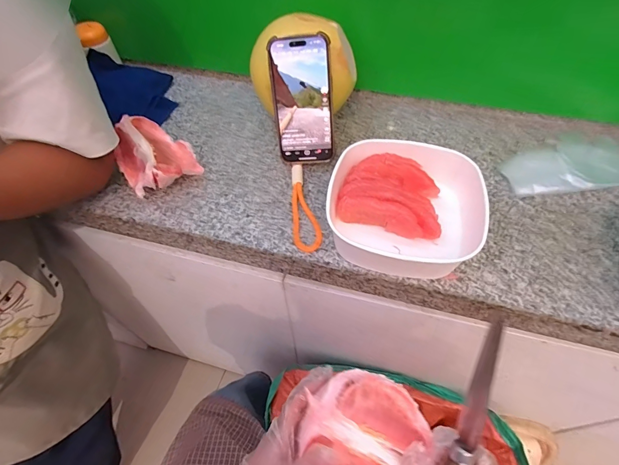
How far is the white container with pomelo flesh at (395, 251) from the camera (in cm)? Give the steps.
Edges: (325, 208), (489, 208)
Real size across the view: about 18.6 cm
Size in pixels = 489 - 325 = 164 px
Focal length: about 340 px
Distance = focal length * real size / size in pixels = 340 * 18.6 / 164 = 38.6 cm
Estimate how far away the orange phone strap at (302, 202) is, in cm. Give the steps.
Edges: (302, 165), (304, 252)
Real size across the view: about 10.7 cm
Size in pixels = sqrt((304 - 302)^2 + (252 - 165)^2) = 87 px
Distance = focal length * real size / size in pixels = 340 * 10.7 / 87 = 41.8 cm
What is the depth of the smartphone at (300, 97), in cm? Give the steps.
Edges: (297, 36), (305, 162)
Real size across the view: about 15.6 cm
Size in pixels = sqrt((305 - 297)^2 + (162 - 36)^2) = 126 px
Distance = focal length * real size / size in pixels = 340 * 15.6 / 126 = 42.1 cm
